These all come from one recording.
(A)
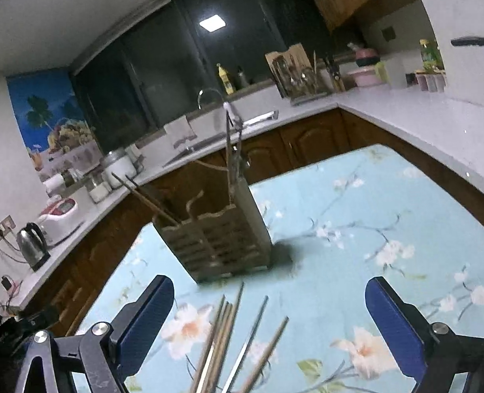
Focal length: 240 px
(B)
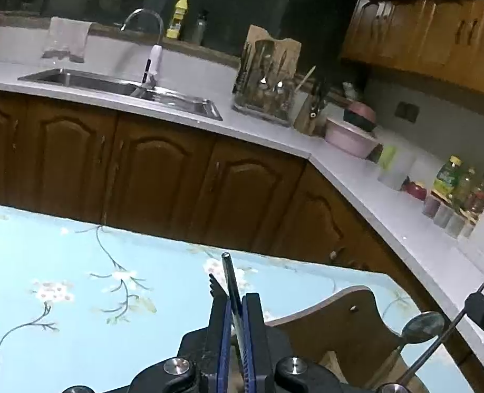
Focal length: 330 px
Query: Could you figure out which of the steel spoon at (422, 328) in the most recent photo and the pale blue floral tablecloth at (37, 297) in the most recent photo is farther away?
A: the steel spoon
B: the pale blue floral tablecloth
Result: B
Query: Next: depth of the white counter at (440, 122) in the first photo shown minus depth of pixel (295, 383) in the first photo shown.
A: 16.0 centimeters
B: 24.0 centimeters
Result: B
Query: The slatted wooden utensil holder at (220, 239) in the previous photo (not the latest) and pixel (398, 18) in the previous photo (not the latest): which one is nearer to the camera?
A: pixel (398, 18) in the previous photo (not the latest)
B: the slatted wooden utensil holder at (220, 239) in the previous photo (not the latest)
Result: B
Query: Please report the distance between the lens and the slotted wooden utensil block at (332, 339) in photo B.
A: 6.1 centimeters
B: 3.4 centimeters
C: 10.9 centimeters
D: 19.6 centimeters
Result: D
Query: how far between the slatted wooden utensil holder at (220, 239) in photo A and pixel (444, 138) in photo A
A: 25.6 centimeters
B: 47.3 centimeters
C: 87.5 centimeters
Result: B
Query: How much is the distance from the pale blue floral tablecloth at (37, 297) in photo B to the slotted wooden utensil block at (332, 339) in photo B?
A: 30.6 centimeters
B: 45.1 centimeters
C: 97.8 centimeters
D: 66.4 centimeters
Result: A
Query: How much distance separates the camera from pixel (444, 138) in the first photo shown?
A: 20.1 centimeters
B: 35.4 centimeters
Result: B
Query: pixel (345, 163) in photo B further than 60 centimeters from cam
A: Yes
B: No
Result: A
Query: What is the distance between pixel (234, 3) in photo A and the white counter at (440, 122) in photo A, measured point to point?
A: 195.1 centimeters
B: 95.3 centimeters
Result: A
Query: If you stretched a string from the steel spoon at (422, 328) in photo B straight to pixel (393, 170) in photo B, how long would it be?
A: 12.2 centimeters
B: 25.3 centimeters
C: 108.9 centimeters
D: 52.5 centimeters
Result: C
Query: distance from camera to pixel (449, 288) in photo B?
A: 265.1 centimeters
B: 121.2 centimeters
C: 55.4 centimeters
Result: C
